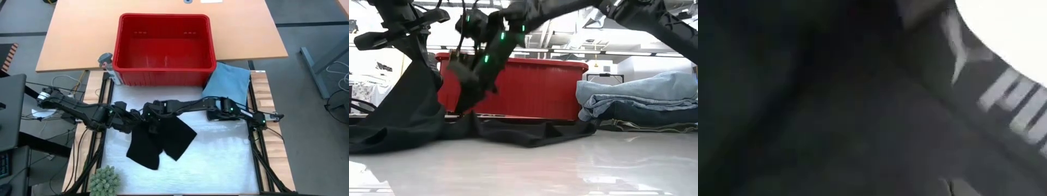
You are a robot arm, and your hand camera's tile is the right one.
1. Give the horizontal offset in the image from the fingertips to the lettered waistband at (1045, 124). [millimeters]
Just about 53 mm right.
2. Distance of the lettered waistband at (1045, 124) from the lens? [millimeters]
Depth: 163 mm.
